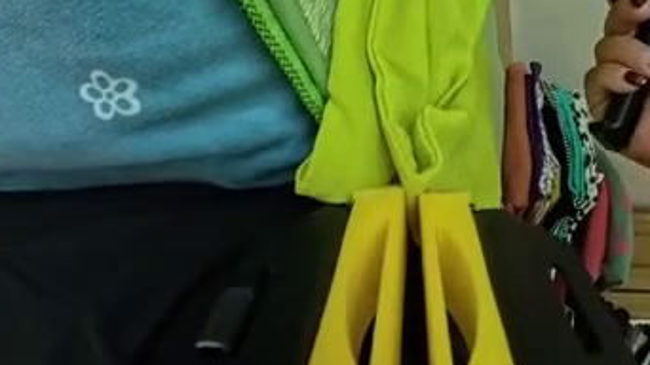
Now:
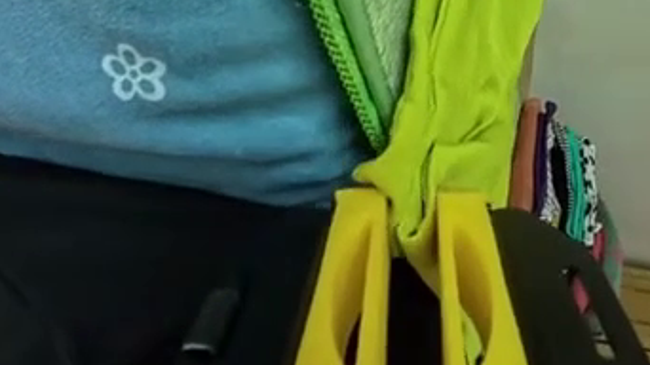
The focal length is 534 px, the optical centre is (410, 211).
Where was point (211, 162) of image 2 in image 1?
[193, 163]
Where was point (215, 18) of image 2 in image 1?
[169, 32]
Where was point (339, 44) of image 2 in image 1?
[275, 37]
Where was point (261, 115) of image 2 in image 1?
[227, 111]
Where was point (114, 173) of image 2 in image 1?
[111, 190]
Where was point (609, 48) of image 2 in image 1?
out of view
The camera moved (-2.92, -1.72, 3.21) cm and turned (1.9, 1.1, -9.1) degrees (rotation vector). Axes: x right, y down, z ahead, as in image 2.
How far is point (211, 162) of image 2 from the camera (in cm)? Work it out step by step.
Same point in image 1: (193, 163)
Lens distortion: too large to triangulate
Depth ~ 37.6 cm
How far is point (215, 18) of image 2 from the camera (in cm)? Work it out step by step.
Same point in image 1: (169, 32)
Lens distortion: too large to triangulate
Depth ~ 26.3 cm
